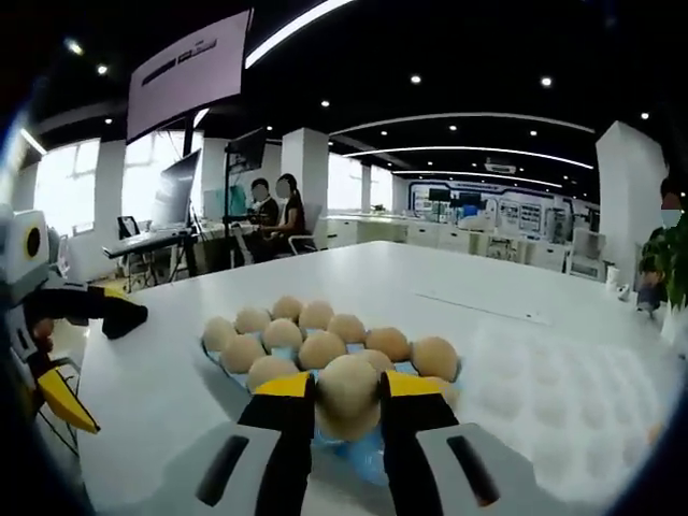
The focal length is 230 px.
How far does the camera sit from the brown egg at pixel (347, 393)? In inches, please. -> 3.7
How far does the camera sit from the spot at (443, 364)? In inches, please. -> 6.5
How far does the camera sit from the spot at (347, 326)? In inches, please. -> 8.4
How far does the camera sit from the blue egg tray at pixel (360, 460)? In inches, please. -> 3.7
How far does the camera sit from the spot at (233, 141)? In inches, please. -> 60.8
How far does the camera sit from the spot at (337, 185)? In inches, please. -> 225.8
